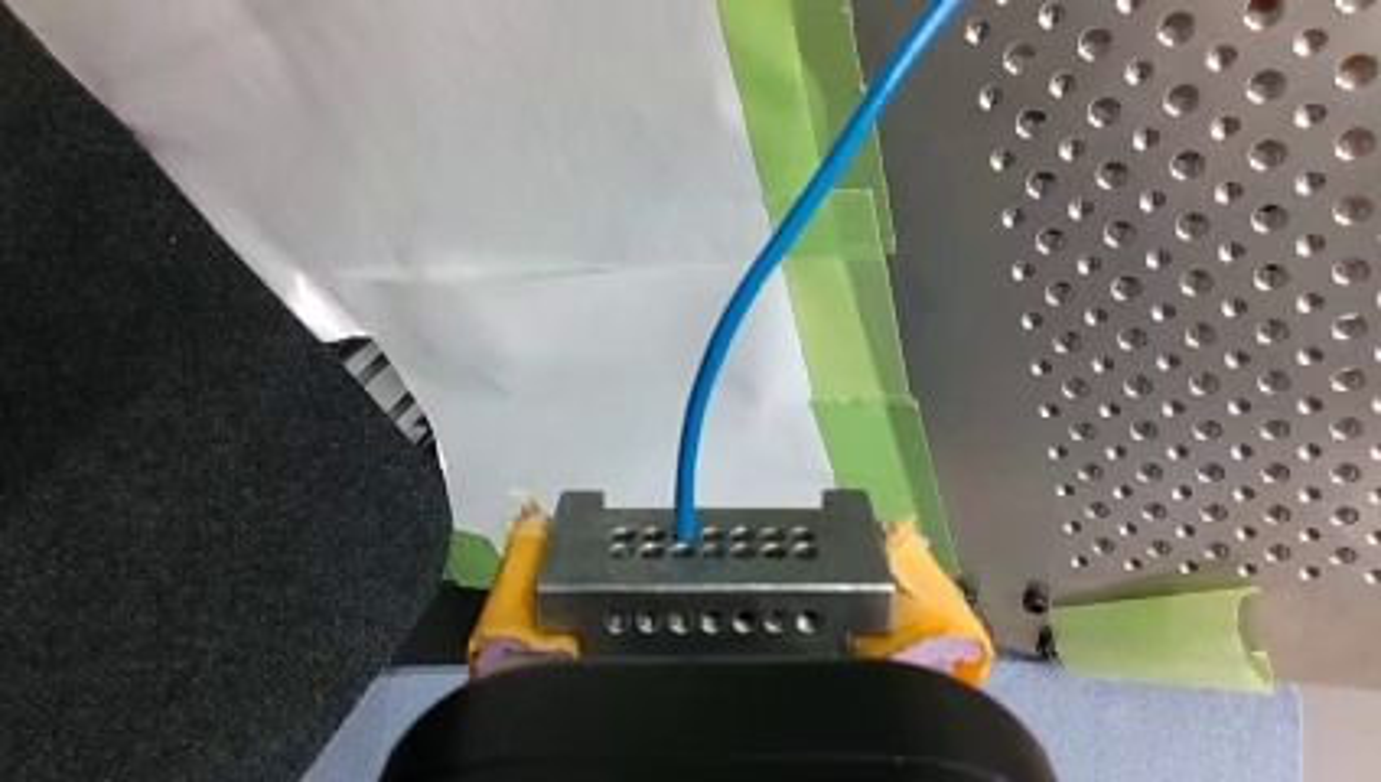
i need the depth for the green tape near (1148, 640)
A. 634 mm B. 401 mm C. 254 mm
B
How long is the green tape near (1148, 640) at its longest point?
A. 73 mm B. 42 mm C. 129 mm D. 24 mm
A
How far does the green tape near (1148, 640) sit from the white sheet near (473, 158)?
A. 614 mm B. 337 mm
B
